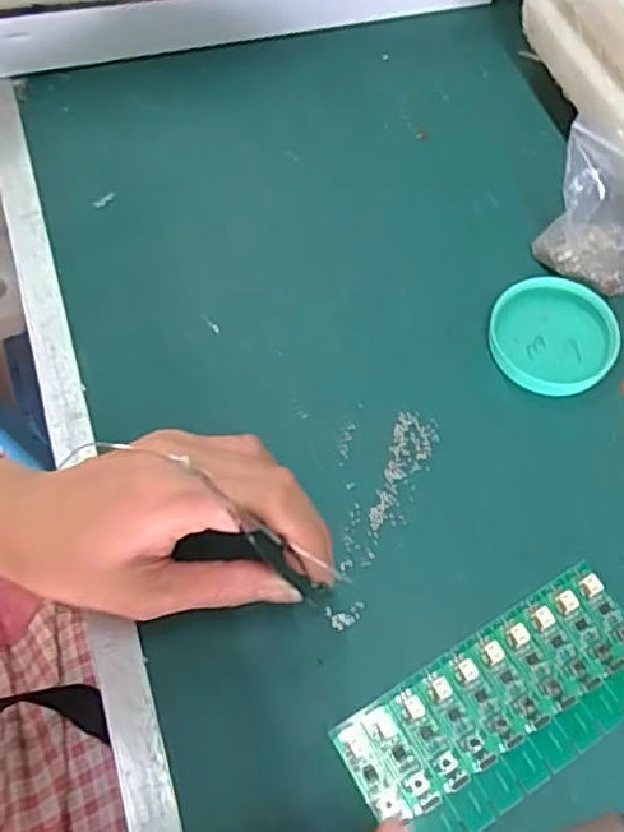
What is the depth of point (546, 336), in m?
0.39
